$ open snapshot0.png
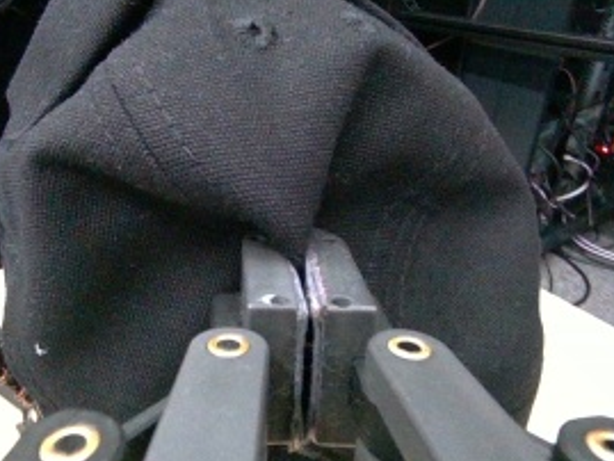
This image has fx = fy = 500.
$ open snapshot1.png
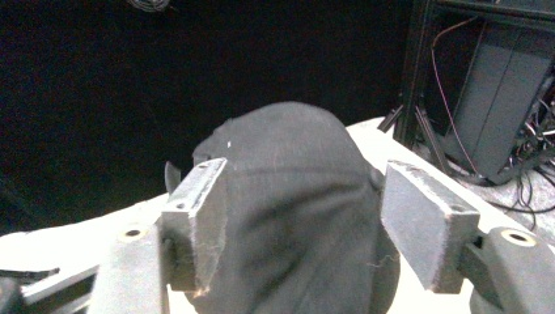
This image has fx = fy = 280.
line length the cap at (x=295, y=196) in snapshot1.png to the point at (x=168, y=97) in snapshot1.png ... 102.2 centimeters
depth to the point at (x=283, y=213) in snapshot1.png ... 15.5 centimeters
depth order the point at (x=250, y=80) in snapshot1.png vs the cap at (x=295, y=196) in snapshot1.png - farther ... the point at (x=250, y=80) in snapshot1.png
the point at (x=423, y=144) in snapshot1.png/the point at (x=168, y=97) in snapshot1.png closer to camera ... the point at (x=168, y=97) in snapshot1.png
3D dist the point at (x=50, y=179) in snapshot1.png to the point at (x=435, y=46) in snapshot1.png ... 166.1 centimeters
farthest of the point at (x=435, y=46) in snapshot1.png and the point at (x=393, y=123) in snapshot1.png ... the point at (x=393, y=123) in snapshot1.png
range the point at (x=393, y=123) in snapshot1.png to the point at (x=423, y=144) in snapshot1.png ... 22.0 centimeters
